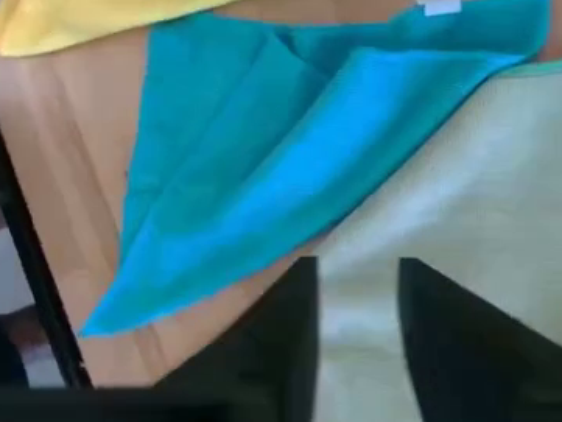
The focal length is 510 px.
**what's the real distance pixel 372,248 to pixel 338,204
Measure in cm. A rough figure will do. Say it as you would aloud.**
four centimetres

**What's the distance from my viewpoint to the pale cloth located at 517,232? Measure in cm. A rough figure will do. Say it as you would aloud.**
twenty-eight centimetres

**Depth to the teal towel located at 281,154, please. Measure in cm. A rough figure will do. Say it as you would aloud.**
thirty-one centimetres

**How far off is pixel 522,263 from whoever took this picture? Measure in cm. A rough figure will do. Say it as you would aloud.**
twenty-nine centimetres

